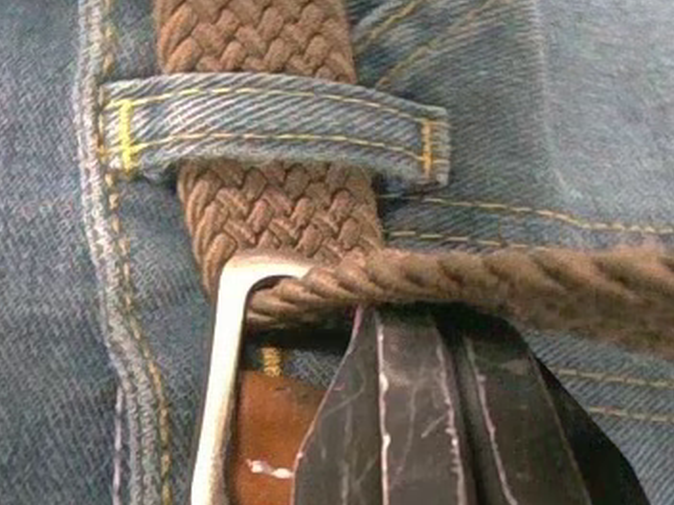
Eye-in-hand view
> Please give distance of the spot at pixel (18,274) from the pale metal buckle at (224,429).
About 3.4 cm.
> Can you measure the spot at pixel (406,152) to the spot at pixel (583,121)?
Straight line: 4.3 cm.
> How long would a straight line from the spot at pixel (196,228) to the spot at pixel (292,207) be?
It comes to 1.3 cm.
